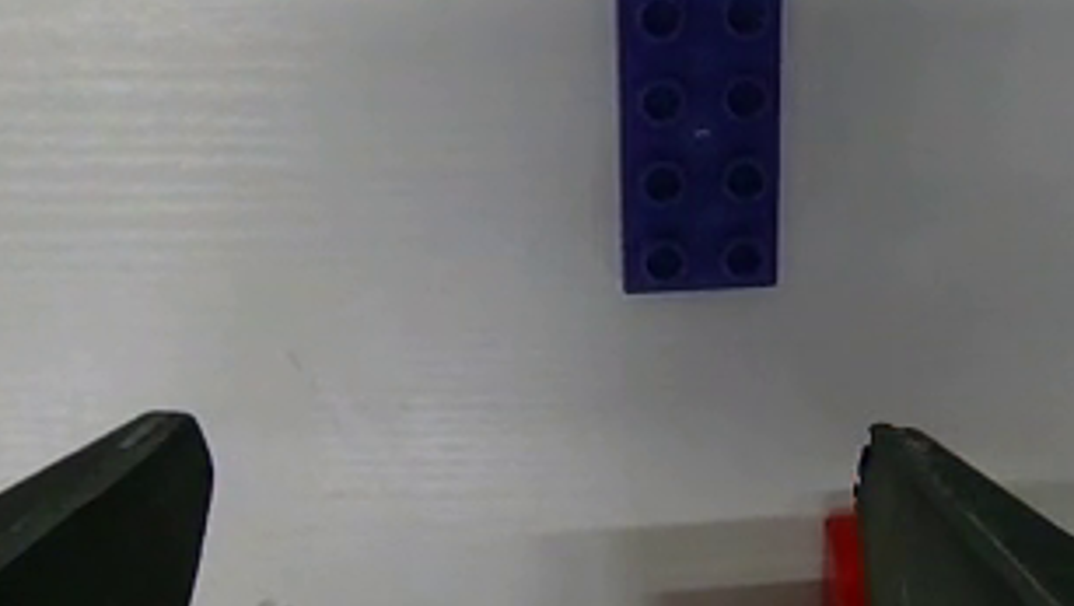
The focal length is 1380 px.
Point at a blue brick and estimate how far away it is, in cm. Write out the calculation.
Position in the image: (697, 36)
Edges: (620, 131), (778, 131)
Size in pixels = 778 - 620 = 158 px
Physical size: about 3.1 cm
Distance = focal length * physical size / size in pixels = 1380 * 3.1 / 158 = 27.1 cm
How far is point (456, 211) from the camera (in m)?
0.28
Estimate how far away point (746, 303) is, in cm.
28.9
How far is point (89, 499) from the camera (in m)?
0.12
